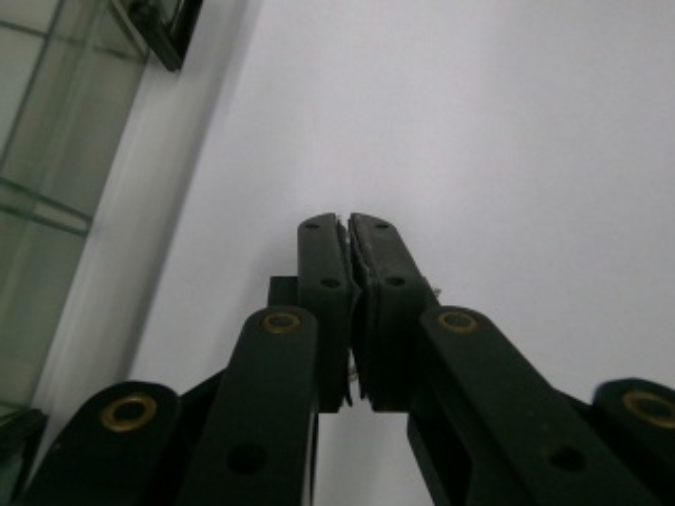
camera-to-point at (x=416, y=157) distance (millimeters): 122
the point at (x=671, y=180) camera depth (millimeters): 128
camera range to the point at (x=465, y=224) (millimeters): 121
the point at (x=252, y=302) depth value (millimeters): 114
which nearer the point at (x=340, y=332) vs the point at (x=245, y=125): point at (x=340, y=332)
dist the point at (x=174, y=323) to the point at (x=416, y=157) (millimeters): 76
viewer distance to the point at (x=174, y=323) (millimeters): 112
